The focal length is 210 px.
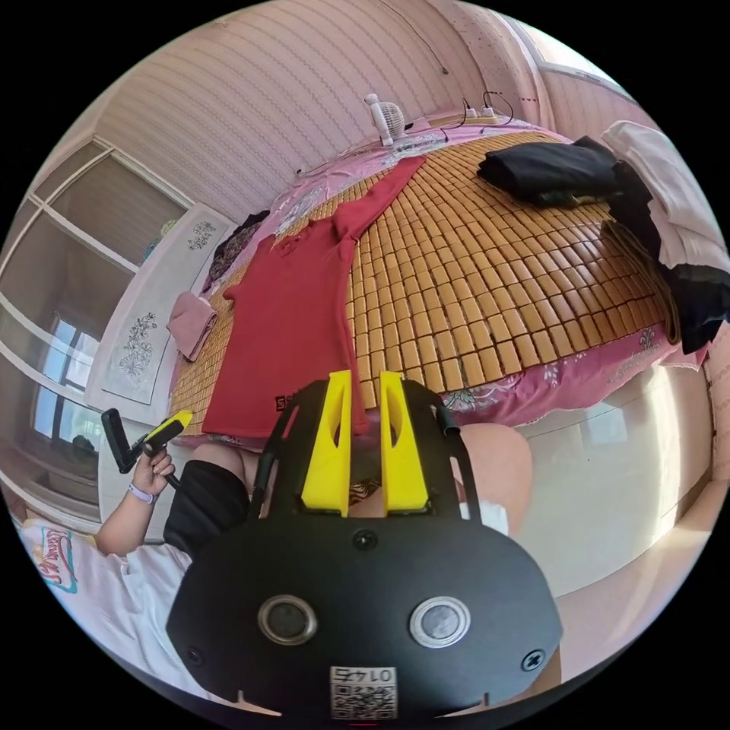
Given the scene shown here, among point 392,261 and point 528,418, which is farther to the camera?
point 392,261

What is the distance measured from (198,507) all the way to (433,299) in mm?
551

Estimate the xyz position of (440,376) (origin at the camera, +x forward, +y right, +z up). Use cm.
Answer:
(25.0, 9.0, -0.4)

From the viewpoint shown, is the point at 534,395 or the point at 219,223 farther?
the point at 219,223

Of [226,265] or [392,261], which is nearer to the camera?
[392,261]

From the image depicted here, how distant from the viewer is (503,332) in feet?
0.742

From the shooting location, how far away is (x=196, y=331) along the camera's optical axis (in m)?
0.736

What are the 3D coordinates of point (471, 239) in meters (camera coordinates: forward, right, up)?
(0.289, 0.173, 0.221)

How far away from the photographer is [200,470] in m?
0.381

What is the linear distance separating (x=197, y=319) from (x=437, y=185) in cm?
101.0

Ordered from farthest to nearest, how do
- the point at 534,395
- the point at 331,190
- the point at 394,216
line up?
the point at 331,190 → the point at 394,216 → the point at 534,395

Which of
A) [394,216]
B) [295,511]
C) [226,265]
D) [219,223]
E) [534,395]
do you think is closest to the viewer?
[295,511]

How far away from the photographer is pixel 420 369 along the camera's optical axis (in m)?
0.264

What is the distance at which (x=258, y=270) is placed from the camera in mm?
634

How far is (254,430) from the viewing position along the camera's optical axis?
0.379m

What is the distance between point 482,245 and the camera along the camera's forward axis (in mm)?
275

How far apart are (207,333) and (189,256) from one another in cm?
102.2

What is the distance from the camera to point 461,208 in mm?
320

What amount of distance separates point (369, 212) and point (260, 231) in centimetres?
96.4

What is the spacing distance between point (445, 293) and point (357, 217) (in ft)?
1.044

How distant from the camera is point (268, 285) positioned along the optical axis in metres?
0.548

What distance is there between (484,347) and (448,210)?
1.026ft

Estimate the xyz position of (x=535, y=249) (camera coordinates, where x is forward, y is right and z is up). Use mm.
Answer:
(228, 253, 185)
